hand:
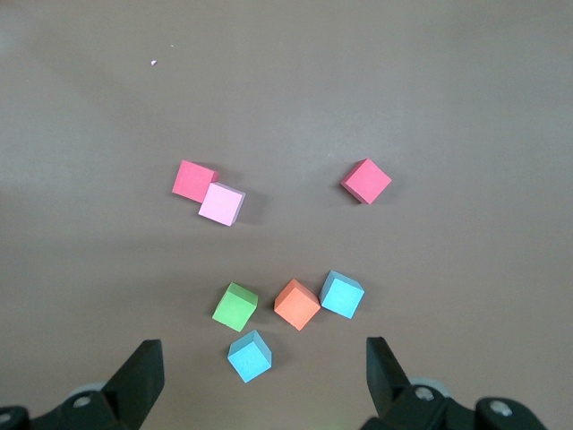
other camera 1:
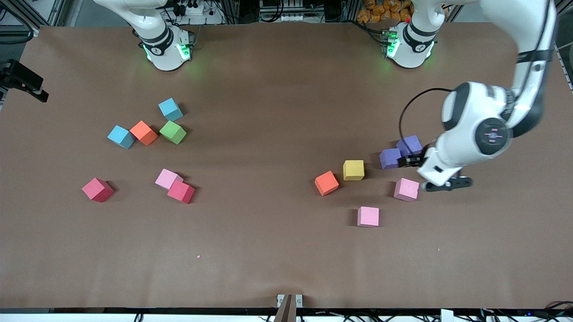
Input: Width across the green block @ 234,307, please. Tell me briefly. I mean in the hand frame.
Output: Roughly 6.0 centimeters.
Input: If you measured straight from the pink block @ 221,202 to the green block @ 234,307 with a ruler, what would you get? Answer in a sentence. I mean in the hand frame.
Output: It comes to 19.2 centimeters.
